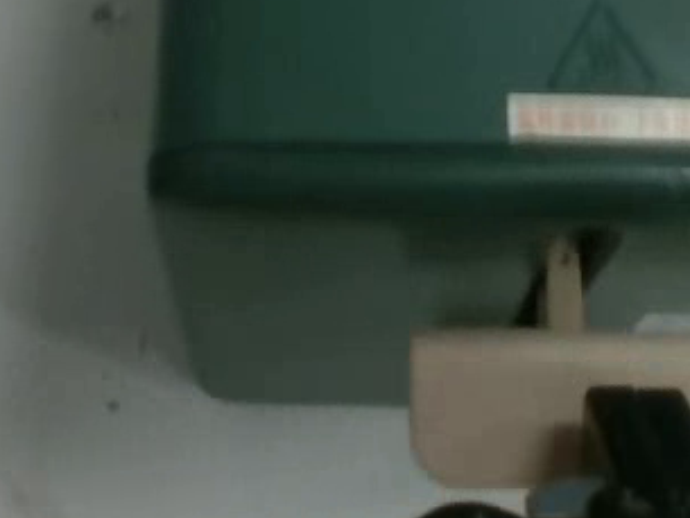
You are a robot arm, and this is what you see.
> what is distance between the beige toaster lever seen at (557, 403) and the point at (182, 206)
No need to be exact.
2 in
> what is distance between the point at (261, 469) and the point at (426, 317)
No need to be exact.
4 in
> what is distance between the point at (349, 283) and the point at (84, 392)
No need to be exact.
5 in
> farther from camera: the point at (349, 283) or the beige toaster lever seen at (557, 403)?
the point at (349, 283)
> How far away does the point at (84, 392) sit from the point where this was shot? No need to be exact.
13 in
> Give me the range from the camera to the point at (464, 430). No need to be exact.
7 in
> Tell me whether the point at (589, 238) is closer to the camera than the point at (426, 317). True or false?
true
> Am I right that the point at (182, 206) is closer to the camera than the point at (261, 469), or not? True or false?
true
